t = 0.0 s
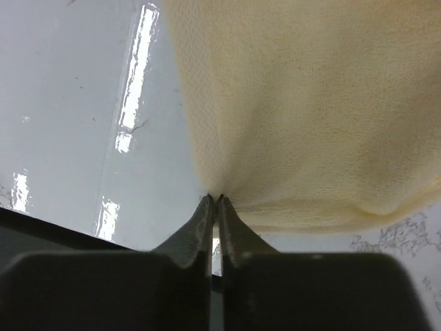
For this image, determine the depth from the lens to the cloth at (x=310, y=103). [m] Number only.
0.124
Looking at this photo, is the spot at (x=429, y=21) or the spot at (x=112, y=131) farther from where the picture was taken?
spot at (x=112, y=131)
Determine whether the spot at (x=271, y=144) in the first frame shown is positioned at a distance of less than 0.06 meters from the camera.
Nope.
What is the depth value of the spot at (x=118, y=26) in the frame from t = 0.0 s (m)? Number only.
0.120
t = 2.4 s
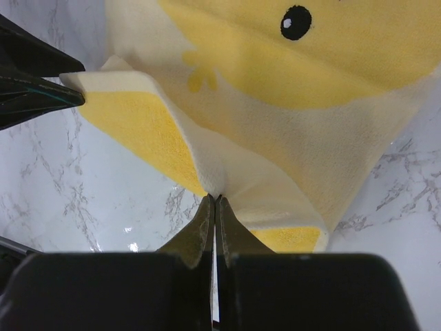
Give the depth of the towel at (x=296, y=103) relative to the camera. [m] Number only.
0.190
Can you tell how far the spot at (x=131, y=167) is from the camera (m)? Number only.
0.287
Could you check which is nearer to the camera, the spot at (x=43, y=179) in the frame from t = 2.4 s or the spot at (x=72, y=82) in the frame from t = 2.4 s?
spot at (x=72, y=82) in the frame from t = 2.4 s
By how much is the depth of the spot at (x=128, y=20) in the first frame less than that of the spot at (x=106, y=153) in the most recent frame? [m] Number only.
0.178
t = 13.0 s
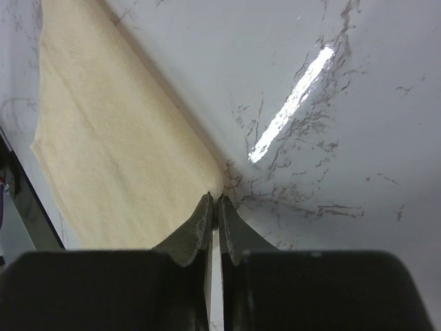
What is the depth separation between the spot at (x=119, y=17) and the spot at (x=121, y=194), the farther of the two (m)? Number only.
0.040
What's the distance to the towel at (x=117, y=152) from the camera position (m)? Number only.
0.216
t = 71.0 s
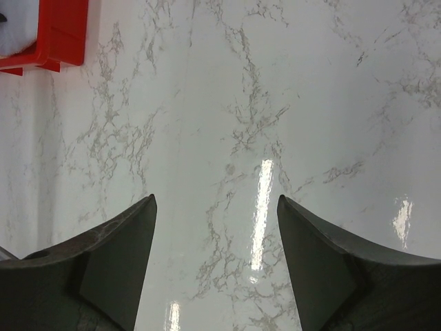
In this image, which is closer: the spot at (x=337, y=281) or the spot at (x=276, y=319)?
spot at (x=337, y=281)
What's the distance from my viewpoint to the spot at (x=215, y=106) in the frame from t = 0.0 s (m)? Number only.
0.128
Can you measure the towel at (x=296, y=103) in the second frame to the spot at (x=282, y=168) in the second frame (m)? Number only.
0.050
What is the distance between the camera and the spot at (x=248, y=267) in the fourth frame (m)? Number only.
0.311
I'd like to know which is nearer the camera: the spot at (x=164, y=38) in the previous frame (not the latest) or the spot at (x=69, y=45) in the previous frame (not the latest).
spot at (x=164, y=38) in the previous frame (not the latest)
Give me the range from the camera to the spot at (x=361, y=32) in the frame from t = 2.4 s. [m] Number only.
0.160
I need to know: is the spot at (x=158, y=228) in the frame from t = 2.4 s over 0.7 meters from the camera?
Nope.
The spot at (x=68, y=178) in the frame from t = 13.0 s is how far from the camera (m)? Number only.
0.293
